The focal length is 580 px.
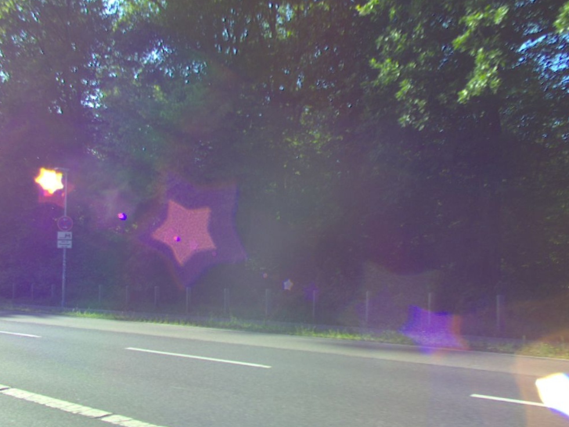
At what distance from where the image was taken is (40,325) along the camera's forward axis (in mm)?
14926

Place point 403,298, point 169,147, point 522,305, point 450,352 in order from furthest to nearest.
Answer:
point 169,147 → point 403,298 → point 522,305 → point 450,352

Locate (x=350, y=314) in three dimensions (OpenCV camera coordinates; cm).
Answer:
(188, 280, 1659)

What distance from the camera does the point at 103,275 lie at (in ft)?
82.0

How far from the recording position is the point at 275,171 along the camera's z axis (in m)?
22.4

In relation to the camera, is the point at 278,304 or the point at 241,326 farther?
the point at 278,304

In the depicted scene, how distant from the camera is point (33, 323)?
1510cm

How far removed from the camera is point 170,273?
24.1 metres

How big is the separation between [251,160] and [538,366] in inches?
501

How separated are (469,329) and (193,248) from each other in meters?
12.4

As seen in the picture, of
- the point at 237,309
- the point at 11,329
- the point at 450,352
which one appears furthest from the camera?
the point at 237,309

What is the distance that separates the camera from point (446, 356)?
367 inches

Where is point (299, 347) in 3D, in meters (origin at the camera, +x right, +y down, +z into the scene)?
(0.26, 2.35, 10.44)

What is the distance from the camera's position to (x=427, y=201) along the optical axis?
69.2 ft

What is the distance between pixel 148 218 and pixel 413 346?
48.7ft

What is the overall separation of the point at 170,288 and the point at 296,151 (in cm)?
819

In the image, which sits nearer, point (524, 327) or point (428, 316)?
point (524, 327)

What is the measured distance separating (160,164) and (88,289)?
6915 millimetres

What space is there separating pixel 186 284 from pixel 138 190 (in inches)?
176

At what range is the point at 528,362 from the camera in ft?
29.1

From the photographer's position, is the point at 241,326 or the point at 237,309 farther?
the point at 237,309

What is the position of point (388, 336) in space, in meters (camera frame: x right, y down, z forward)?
(2.30, 2.69, 13.06)

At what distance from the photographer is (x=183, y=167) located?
19.2 meters
